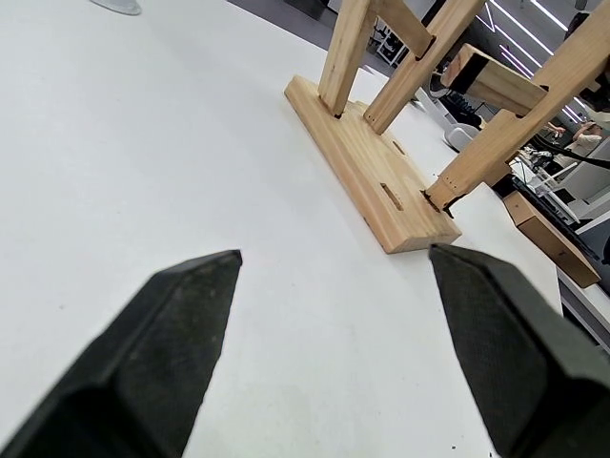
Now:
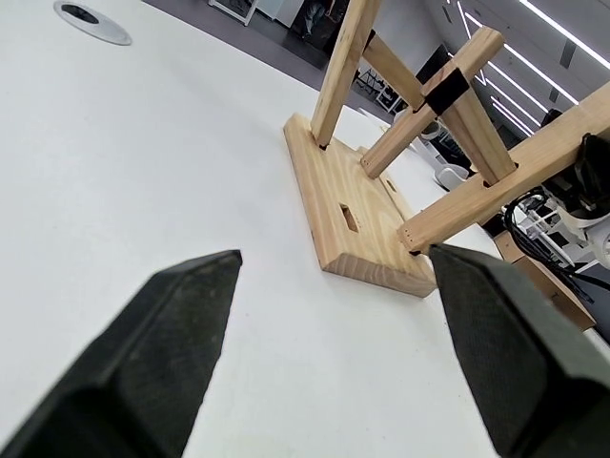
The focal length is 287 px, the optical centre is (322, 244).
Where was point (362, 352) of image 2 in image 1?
[382, 319]
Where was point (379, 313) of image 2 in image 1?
[395, 282]
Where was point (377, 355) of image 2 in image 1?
[396, 321]
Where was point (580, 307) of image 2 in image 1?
[586, 264]
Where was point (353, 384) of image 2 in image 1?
[376, 348]
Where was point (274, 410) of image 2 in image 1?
[313, 375]
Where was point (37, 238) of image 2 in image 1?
[87, 239]
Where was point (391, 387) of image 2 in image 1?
[410, 349]
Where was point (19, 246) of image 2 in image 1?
[73, 248]
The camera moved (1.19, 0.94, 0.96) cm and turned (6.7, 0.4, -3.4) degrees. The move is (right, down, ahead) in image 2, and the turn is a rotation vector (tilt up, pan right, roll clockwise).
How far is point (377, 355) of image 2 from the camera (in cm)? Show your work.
In image 1: (396, 321)
Lens distortion: small
Corrected for the turn = (396, 321) rotated by (-6.7, -0.4, 3.4) degrees = (391, 363)
Disparity in x = 391 - 377 = 14 px
Pixels from centre = 391 - 322 = 69 px
Depth = (focal length * move right - pixels from centre * move ahead) / disparity = (287 * 1.19 - 69 * 0.96) / 14 = (341.53 - 66.24) / 14 = 275.29 / 14 = 19.7 cm
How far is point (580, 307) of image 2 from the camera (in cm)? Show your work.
In image 1: (586, 264)
Lens distortion: small
Corrected for the turn = (586, 264) rotated by (-6.7, -0.4, 3.4) degrees = (584, 314)
Disparity in y = 314 - 307 = 7 px, too small to triangulate
Depth ~ 60.8 cm
